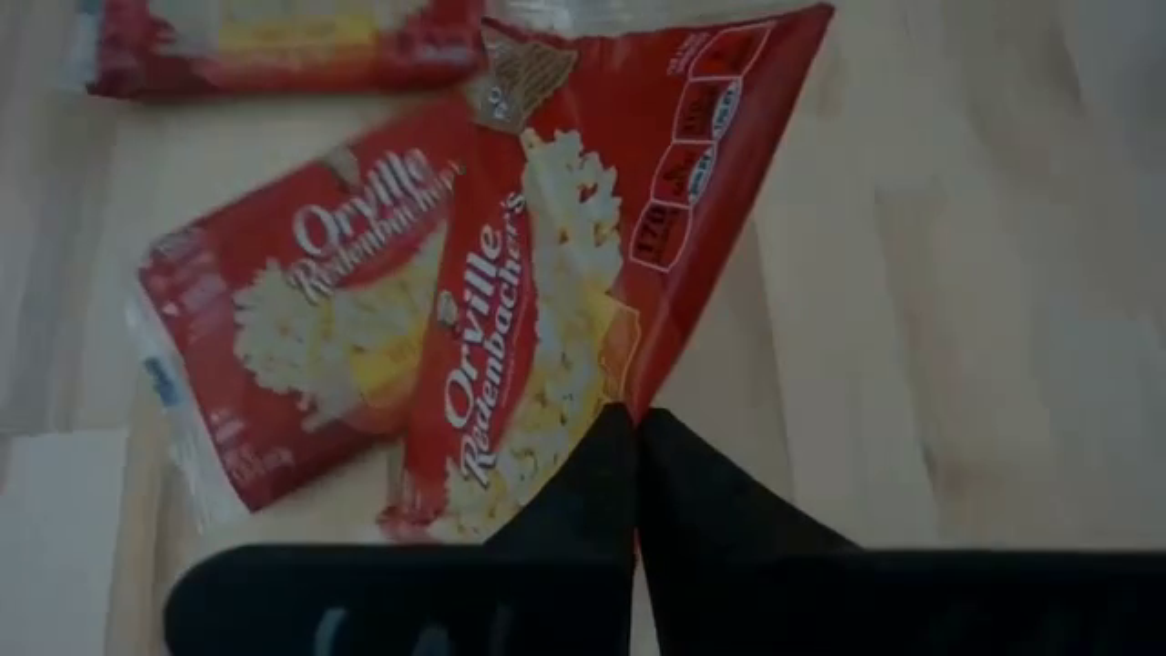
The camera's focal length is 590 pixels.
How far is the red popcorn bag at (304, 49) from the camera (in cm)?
24.5
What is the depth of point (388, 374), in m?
0.191
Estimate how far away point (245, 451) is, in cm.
18.2
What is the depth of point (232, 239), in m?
0.200
